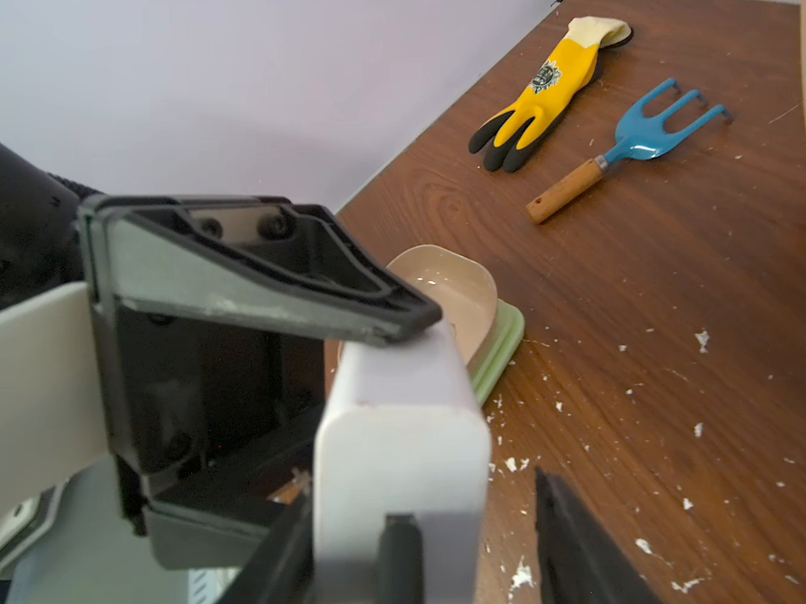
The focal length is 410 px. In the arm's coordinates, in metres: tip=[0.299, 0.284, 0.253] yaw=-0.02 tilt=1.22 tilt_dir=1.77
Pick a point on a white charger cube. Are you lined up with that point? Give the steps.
White charger cube: pixel (399, 448)
Going straight down, the gripper lands at: (423, 505)
Error right in the image: about 0.017 m (measured in the arm's xy plane; from this camera angle, the point appears left of the landing spot)
Error up in the image: about -0.001 m
Image right, in the arm's axes = (cos(yaw), sin(yaw)) = (cos(-0.02), sin(-0.02)) = (1.000, -0.020)
Image up, in the arm's axes = (-sin(yaw), cos(yaw)) = (0.020, 1.000)
Move = error right * image right + error up * image up = 0.017 * (1.000, -0.020) + (-0.001) * (0.020, 1.000) = (0.017, -0.001) m
Target = tip + move = (0.299, 0.284) + (0.017, -0.001) = (0.316, 0.283) m
Distance to move = sqrt(0.017^2 + (-0.001)^2) = 0.017 m
Lined up (within 0.02 m)? 0.017 < 0.02, so yes
